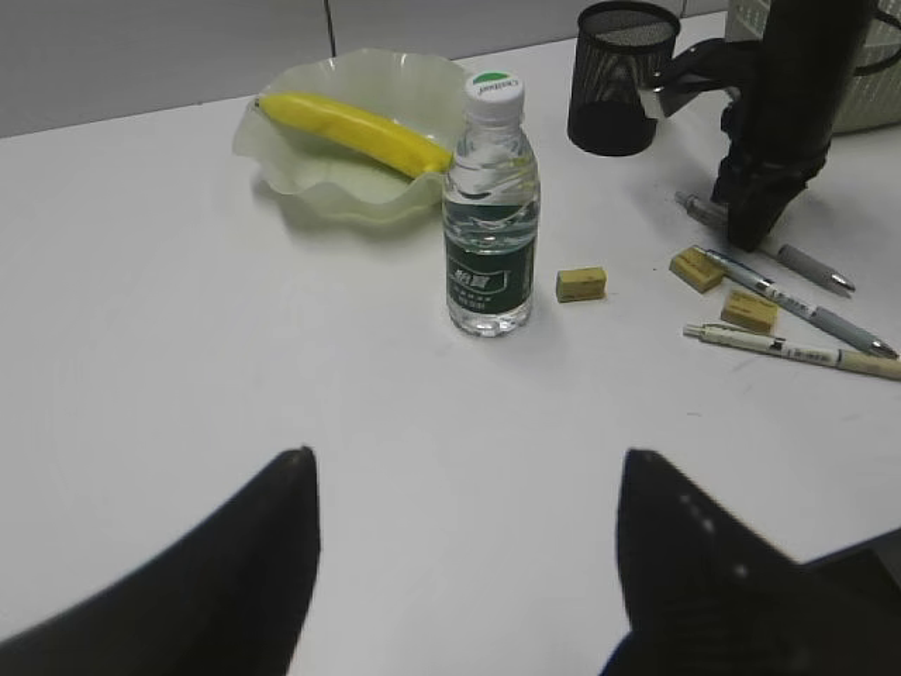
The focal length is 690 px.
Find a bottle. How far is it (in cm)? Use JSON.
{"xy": [490, 211], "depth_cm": 39.1}
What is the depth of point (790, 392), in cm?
43.1
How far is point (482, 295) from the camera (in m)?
0.436
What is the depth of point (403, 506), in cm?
38.3
